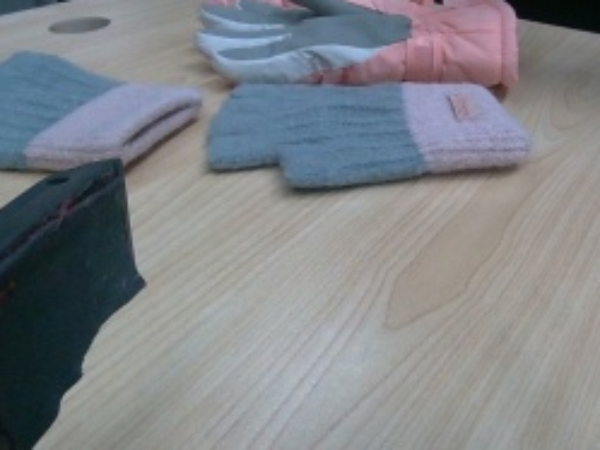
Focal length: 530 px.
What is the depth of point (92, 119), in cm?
25.9
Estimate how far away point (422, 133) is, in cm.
25.7
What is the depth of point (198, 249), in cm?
20.1
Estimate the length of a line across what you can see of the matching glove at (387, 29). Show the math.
Actual span ≈ 20.5 cm
Edge pixels: (206, 28), (514, 31)
Span in the image = √((514 − 206)² + (31 − 28)²) = 308 px
